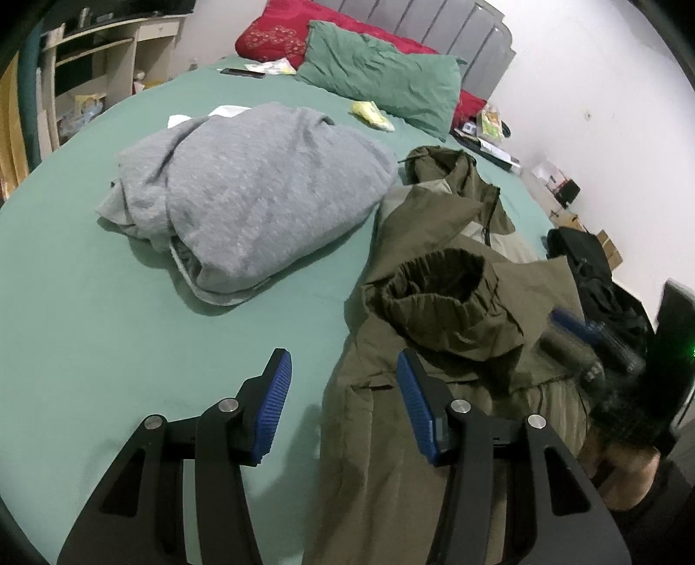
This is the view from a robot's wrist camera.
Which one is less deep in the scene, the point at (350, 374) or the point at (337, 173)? The point at (350, 374)
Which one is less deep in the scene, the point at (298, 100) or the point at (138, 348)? The point at (138, 348)
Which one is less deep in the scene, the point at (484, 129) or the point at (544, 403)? The point at (544, 403)
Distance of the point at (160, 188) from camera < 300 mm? Yes
